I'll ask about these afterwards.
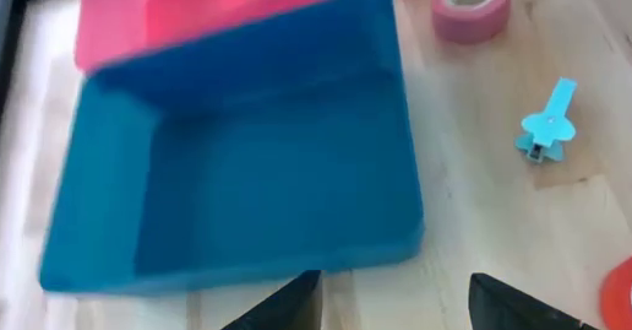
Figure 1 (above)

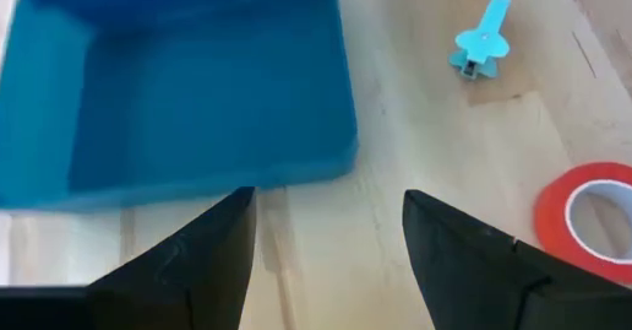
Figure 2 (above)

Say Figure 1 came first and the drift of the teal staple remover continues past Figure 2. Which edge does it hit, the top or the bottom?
the top
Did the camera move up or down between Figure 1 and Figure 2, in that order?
down
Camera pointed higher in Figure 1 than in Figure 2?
yes
